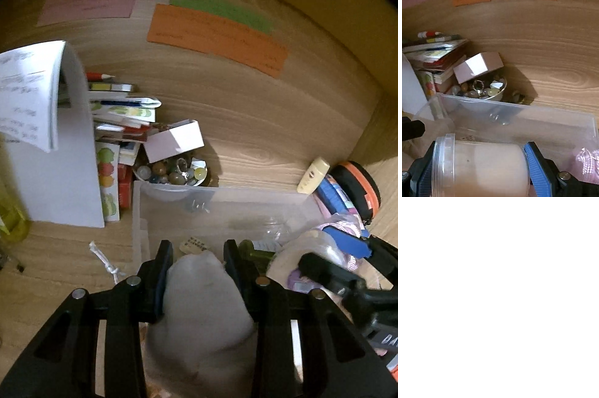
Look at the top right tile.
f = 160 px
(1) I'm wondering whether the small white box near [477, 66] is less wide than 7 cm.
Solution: Yes.
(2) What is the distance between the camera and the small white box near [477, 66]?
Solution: Roughly 26.7 cm.
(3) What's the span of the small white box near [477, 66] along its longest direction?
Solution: Roughly 9.6 cm.
